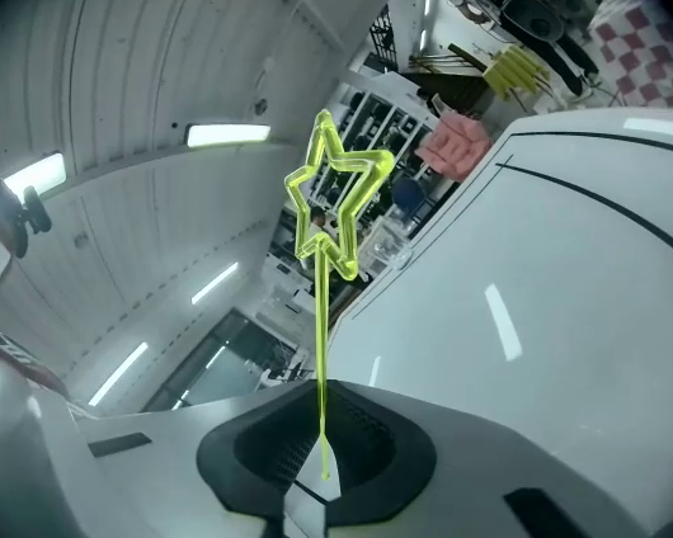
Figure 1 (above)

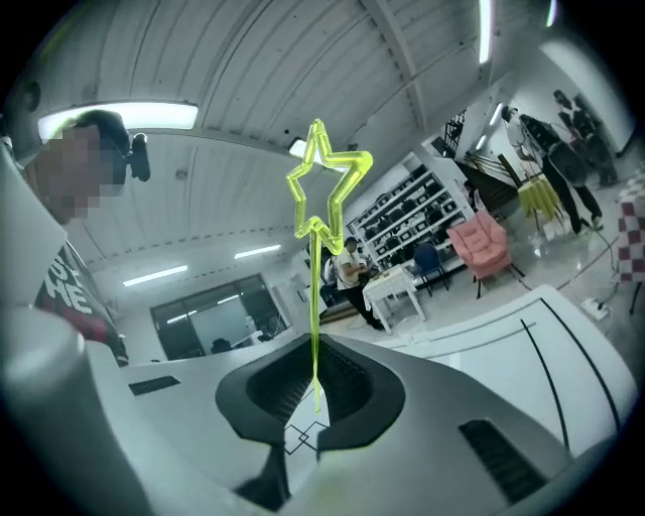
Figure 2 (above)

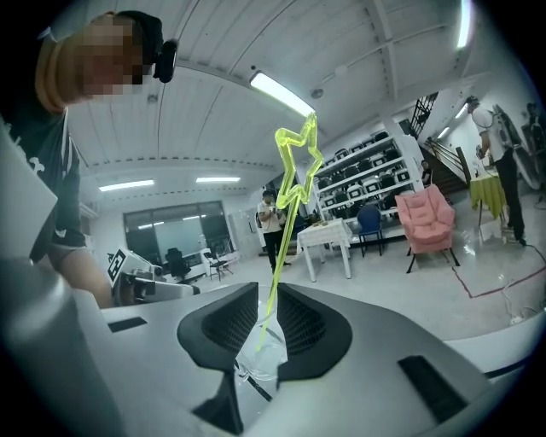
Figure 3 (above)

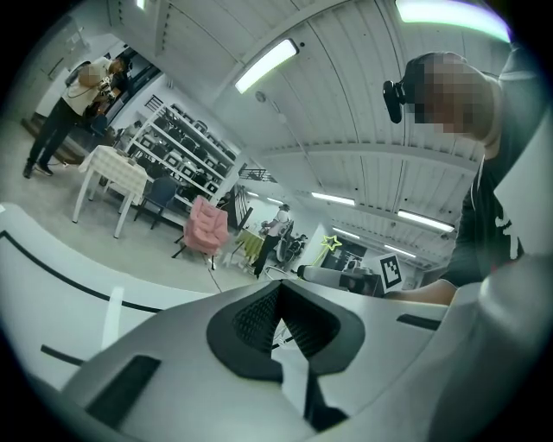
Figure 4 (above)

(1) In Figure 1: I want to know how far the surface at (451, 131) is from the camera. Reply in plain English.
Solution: From the lens, the surface at (451, 131) is about 5.6 ft away.
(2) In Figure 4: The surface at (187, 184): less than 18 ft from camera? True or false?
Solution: True
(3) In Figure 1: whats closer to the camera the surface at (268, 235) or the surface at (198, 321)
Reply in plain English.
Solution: Depth-wise, of the surface at (268, 235) and the surface at (198, 321), the nearer is the surface at (198, 321).
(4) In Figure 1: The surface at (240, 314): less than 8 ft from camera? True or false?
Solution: False
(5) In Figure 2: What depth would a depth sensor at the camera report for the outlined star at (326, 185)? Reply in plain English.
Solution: From the lens, the outlined star at (326, 185) is about 9.7 ft away.
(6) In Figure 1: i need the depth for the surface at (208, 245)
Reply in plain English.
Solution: The distance from the camera to the surface at (208, 245) comes out to 9.7 ft.
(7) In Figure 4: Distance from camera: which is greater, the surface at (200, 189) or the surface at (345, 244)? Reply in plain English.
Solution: As for the surface at (200, 189) and the surface at (345, 244), the farther away is the surface at (345, 244).
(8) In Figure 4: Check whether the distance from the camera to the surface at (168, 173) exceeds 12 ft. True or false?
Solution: False
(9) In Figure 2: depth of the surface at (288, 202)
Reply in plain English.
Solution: The range from the camera to the surface at (288, 202) is 9.7 ft.
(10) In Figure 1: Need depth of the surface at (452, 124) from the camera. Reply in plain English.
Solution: By my estimate, the surface at (452, 124) is 5.4 ft from the camera.
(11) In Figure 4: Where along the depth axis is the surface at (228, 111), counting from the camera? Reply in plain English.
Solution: From the lens, the surface at (228, 111) is about 7.9 ft away.
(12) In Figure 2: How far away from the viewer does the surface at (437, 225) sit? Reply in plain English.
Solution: The distance from the camera to the surface at (437, 225) is 8.1 ft.
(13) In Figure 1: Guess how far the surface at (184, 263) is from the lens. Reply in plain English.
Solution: The estimated depth of the surface at (184, 263) from the camera is 8.4 ft.
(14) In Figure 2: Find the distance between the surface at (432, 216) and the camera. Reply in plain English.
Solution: The camera depth at the surface at (432, 216) is 7.8 ft.
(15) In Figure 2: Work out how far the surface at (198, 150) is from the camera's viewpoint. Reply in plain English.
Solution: Relative to the camera, the surface at (198, 150) sits at a depth of 3.8 ft.
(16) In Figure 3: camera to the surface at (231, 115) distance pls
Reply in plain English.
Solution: The surface at (231, 115) appears at a camera distance of 5.8 ft.
